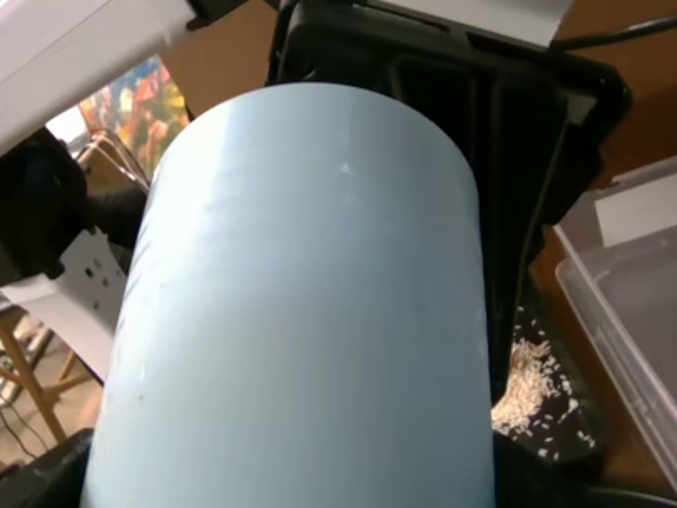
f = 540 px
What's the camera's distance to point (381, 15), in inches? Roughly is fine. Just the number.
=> 6
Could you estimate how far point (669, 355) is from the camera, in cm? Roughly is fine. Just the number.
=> 53
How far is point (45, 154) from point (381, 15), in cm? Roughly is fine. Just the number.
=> 29
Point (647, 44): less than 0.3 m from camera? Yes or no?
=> no
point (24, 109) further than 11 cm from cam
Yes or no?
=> yes
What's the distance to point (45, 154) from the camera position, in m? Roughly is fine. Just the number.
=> 0.35
